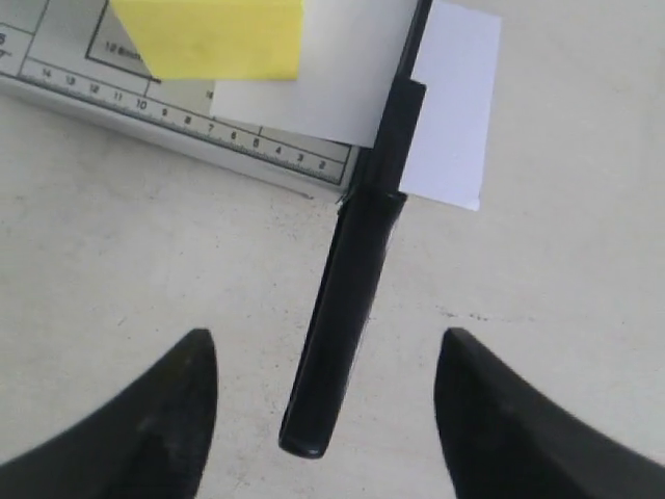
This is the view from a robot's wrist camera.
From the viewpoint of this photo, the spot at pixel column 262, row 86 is 22.4cm away.
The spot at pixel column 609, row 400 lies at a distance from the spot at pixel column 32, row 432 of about 28.1cm.
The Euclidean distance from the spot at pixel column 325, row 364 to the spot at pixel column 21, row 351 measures 18.9cm.
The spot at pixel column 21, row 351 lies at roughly 24.0cm from the camera.
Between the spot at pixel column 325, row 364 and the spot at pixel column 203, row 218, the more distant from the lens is the spot at pixel column 203, row 218.
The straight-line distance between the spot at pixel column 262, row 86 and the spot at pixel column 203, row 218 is 7.3cm.
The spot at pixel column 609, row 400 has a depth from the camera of 26.5cm.
